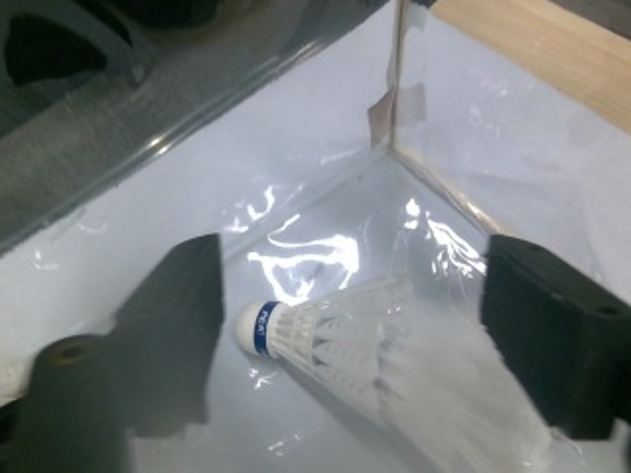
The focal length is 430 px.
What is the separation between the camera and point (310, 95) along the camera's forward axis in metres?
0.286

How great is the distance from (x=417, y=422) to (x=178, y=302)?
0.152m

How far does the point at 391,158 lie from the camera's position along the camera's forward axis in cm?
25.4

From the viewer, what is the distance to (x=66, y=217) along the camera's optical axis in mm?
260

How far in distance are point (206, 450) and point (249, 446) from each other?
2.0 cm

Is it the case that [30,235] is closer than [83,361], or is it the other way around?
[83,361]

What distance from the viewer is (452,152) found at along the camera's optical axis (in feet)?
0.827

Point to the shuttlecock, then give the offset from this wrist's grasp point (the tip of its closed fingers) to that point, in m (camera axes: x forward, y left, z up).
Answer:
(342, 341), offset (0.091, -0.004, -0.044)

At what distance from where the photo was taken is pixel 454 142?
25.5 centimetres

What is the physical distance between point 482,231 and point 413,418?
0.102 meters

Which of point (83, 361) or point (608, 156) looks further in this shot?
point (608, 156)

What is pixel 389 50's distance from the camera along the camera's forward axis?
0.982 feet

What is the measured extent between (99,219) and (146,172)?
4.1 cm

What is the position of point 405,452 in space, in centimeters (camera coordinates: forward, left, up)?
(18.4, -3.9, -9.3)

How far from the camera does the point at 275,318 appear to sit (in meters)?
0.198

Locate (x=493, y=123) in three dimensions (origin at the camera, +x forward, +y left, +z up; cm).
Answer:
(26.0, -10.8, 6.9)

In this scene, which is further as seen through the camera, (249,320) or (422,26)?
(422,26)

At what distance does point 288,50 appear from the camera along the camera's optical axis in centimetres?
31.1
